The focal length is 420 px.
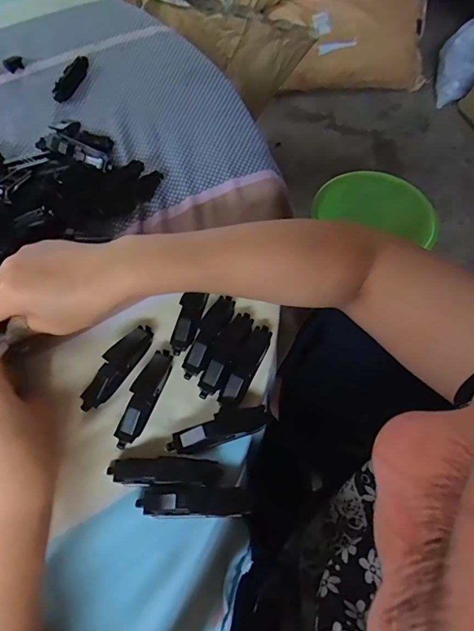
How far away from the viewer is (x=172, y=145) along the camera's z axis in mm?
478

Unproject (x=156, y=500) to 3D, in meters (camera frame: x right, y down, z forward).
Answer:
(-0.057, 0.130, 0.292)

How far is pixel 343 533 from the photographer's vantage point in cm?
37.9

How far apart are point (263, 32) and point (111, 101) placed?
763 mm

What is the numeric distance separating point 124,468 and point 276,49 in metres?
1.202

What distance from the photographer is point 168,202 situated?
43.4cm

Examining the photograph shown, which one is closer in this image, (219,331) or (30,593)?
(30,593)

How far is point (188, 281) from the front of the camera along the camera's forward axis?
0.318m

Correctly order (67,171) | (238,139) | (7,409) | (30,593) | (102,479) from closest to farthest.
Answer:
(30,593)
(7,409)
(102,479)
(67,171)
(238,139)

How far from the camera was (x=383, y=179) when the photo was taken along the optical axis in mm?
1133

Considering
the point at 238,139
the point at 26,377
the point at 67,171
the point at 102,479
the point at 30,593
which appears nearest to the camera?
the point at 30,593

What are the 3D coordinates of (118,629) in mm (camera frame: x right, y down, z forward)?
(-74, 197, 261)

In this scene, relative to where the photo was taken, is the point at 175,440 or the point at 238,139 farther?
the point at 238,139

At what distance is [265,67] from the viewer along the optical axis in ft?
4.021

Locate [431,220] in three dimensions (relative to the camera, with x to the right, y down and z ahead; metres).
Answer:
(0.558, -0.273, 1.194)

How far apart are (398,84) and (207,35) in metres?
1.242

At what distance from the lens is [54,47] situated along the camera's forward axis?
57.9 cm

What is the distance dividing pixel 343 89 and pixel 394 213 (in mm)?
1103

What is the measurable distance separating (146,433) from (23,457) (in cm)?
9.3

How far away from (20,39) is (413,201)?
38.31 inches

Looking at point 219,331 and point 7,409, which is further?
point 219,331

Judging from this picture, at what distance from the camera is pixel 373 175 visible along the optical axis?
113.3cm

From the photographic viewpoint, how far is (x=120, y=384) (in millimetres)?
336
